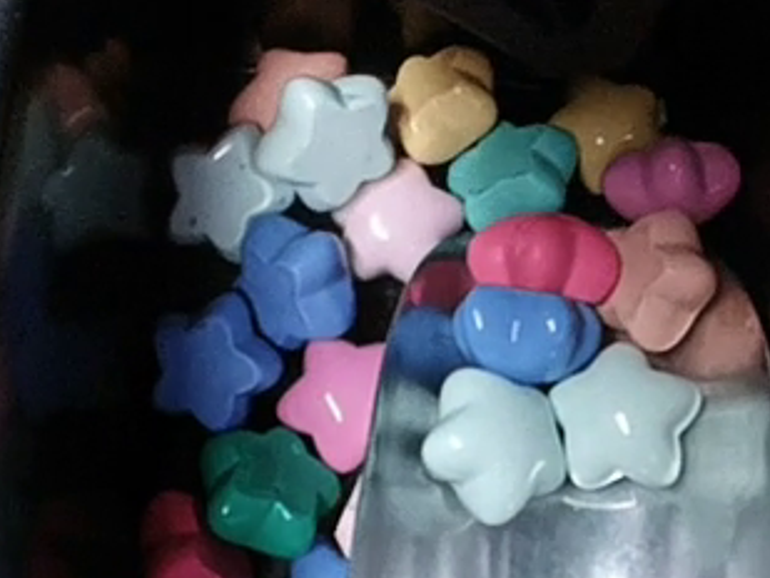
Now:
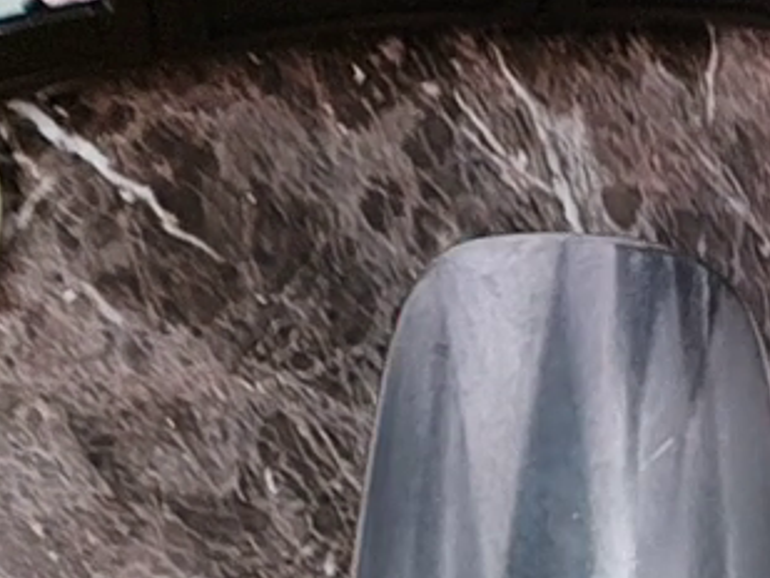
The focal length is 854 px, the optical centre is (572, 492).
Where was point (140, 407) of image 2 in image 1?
out of view
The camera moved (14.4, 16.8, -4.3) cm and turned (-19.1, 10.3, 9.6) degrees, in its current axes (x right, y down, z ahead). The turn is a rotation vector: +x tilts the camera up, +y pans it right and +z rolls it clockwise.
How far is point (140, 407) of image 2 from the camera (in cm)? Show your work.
Same point in image 1: out of view, so can't triangulate
Estimated depth ≈ 22.9 cm
